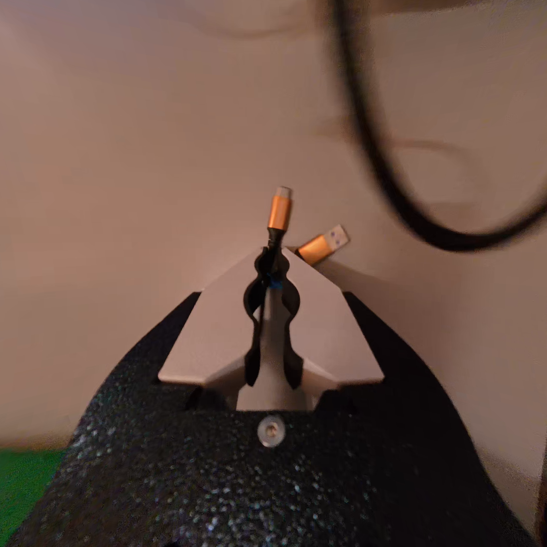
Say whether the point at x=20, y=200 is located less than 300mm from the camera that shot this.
yes

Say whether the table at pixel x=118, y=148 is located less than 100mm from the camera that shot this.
no

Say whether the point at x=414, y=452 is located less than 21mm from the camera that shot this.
no

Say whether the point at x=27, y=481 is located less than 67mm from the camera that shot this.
no

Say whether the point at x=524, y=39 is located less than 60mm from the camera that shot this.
no

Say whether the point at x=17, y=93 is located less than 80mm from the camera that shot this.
no

